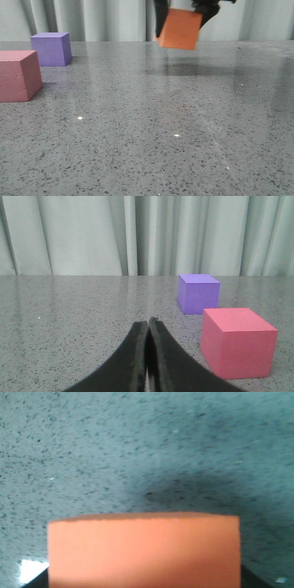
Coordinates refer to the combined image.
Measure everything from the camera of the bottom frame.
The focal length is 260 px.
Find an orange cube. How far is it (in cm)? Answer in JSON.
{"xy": [144, 566], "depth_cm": 7.5}
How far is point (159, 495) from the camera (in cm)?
19.5
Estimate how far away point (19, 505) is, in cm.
20.2
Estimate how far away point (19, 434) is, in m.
0.208
